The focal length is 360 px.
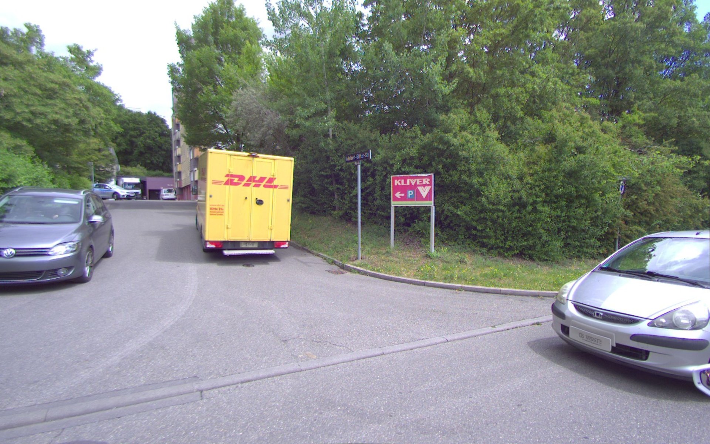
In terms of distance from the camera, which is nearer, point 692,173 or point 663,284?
point 663,284

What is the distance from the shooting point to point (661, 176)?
1241 cm

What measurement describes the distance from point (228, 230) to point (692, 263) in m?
8.52

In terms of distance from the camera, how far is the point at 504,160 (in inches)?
393

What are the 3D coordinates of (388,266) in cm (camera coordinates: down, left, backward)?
(98, -75, -879)

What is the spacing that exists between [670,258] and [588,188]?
5.82m

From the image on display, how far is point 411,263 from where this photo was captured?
9090 mm

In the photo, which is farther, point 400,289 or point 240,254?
point 240,254

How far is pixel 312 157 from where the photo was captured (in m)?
14.2

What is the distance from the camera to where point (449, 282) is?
784cm

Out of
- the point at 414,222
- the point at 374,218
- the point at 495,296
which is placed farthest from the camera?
the point at 374,218

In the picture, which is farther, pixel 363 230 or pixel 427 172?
pixel 363 230

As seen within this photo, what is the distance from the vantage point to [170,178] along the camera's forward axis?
73261mm

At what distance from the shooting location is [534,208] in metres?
9.96

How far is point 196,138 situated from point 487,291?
71.9 ft

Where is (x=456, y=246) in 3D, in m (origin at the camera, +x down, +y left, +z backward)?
(0.60, -2.78, -10.27)

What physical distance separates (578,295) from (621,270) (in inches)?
27.0

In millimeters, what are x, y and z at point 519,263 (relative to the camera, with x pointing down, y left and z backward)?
(1001, -4311, -9687)

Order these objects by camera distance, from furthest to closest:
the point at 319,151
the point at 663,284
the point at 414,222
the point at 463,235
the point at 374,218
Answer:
the point at 319,151
the point at 374,218
the point at 414,222
the point at 463,235
the point at 663,284

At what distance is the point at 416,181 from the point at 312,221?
16.7 ft

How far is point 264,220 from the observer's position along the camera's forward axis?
8.99m

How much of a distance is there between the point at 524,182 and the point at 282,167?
640 cm

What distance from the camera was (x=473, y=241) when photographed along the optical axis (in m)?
10.5
